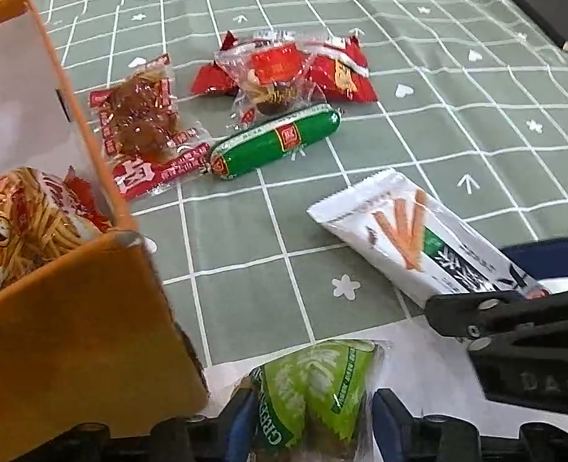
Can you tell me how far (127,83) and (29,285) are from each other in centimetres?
25.7

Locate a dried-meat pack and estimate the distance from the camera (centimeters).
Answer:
(142, 122), 28.6 centimeters

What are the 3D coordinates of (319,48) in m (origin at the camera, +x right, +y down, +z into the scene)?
(0.023, -0.132, 0.313)

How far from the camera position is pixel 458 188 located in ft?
0.860

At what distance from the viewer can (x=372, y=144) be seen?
285 mm

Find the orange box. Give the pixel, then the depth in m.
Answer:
(69, 273), 0.092 m

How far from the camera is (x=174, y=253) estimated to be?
234 millimetres

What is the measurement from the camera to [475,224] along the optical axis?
0.245m

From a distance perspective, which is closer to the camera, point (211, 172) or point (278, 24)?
point (211, 172)

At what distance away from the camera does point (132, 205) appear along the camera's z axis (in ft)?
0.834

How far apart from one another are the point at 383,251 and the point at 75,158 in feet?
0.631

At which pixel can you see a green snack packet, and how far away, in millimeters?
(317, 390), 131 millimeters

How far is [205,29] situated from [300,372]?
13.73 inches

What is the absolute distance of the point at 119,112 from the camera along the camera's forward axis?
296mm

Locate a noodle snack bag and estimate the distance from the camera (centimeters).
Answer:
(21, 225), 18.7 centimeters

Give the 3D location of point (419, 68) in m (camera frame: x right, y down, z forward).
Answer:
(0.105, -0.133, 0.343)

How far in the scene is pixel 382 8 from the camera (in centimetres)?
41.9

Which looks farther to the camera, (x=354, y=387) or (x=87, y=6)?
(x=87, y=6)

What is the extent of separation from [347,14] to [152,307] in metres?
0.383

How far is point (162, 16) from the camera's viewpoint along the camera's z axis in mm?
414

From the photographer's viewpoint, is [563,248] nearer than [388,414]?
No

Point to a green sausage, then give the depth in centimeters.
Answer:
(276,140), 25.9 centimeters
